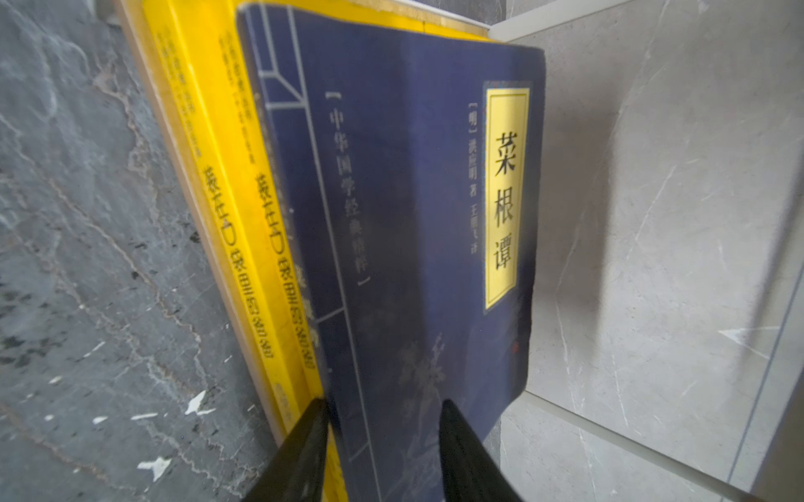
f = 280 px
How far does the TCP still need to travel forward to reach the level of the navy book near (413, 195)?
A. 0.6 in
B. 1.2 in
B. 1.2 in
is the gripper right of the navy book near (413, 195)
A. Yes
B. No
B. No
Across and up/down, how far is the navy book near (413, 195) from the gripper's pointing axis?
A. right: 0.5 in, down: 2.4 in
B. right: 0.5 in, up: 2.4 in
B. right: 0.5 in, up: 2.4 in
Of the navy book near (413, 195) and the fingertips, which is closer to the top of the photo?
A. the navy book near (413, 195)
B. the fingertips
A. the navy book near (413, 195)
